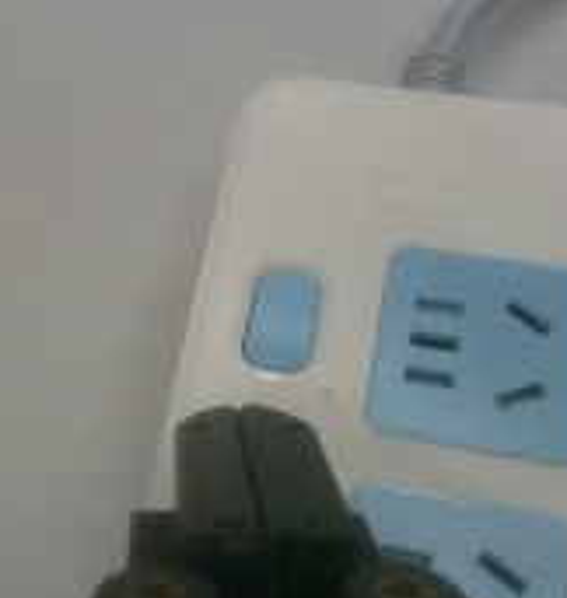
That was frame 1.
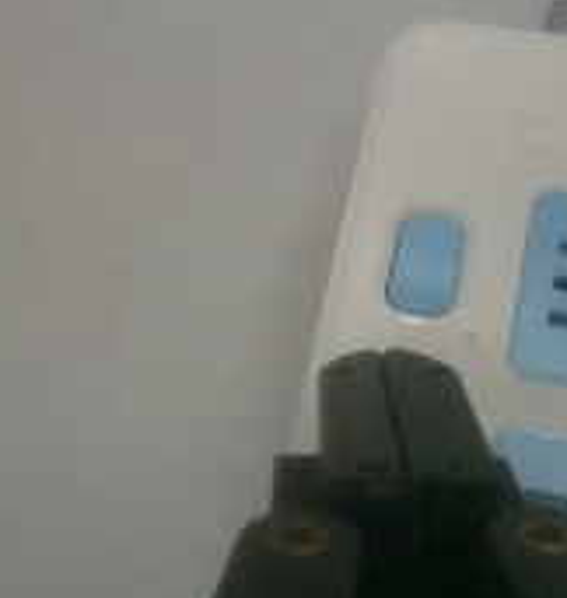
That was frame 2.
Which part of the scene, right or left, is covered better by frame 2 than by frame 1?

left

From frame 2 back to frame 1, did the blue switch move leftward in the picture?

yes

